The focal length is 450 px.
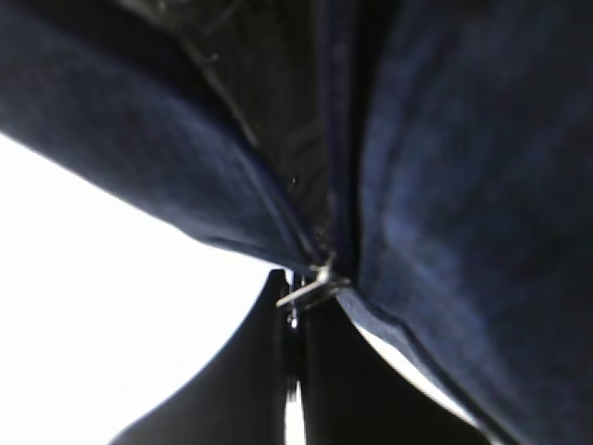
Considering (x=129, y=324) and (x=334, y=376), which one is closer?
(x=334, y=376)

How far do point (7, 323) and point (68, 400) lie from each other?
0.047 meters

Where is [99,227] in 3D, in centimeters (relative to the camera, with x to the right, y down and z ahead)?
(-8.9, 1.0, 20.5)

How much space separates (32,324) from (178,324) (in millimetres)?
69

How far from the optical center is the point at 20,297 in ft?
0.670

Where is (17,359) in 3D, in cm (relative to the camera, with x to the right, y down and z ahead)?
(-12.0, 6.6, 19.6)

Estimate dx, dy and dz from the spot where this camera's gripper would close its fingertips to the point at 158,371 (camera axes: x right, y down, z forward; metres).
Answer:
(-0.054, 0.040, 0.059)

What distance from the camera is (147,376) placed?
0.591ft

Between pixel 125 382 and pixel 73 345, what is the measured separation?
0.030 meters

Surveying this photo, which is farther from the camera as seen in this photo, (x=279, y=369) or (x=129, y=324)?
(x=129, y=324)

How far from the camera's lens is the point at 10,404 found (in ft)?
0.626

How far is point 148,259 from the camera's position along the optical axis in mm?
194

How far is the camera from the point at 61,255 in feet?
0.673

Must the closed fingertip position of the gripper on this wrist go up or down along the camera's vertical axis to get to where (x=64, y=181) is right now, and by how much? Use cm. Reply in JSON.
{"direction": "up", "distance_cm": 3.7}

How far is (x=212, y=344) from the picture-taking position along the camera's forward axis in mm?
177

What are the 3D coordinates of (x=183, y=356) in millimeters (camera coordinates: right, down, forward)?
(-45, 59, 179)

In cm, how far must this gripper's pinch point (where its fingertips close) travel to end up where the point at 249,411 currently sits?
5.9

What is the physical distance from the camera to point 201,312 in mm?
182

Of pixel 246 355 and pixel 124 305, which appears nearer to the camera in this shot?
pixel 246 355

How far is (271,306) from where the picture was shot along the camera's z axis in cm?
9.6

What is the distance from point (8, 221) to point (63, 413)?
94 millimetres

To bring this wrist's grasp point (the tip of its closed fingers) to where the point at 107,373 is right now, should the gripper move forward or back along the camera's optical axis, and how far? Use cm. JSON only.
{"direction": "forward", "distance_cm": 6.3}

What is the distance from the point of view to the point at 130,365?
18.3cm

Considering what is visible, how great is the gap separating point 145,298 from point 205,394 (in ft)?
0.435
